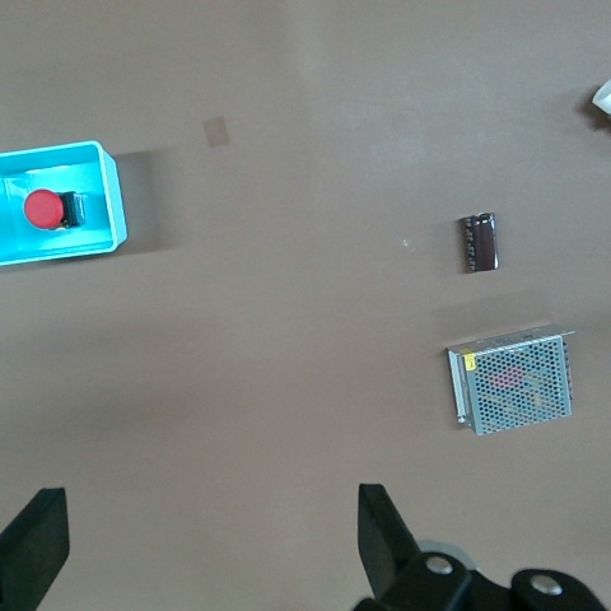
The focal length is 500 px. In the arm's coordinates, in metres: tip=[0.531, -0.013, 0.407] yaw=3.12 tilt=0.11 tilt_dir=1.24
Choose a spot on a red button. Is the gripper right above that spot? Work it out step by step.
Red button: at (43, 209)
Spot straight below the gripper: (250, 294)
Gap right in the picture ≈ -0.201 m
Gap up in the picture ≈ 0.101 m
Picture right, in the arm's axes = (cos(yaw), sin(yaw)) = (cos(3.12), sin(3.12)) = (-1.000, 0.022)
Picture up, in the arm's axes = (-sin(yaw), cos(yaw)) = (-0.022, -1.000)
Move = gap right × picture right + gap up × picture up = -0.201 × (-1.000, 0.022) + 0.101 × (-0.022, -1.000) = (0.199, -0.105) m
Target = tip + move = (0.531, -0.013) + (0.199, -0.105) = (0.730, -0.118) m
Distance to move = √(0.199² + (-0.105)²) = 0.225 m
Lined up (within 0.02 m)? 0.225 ≥ 0.02, so no
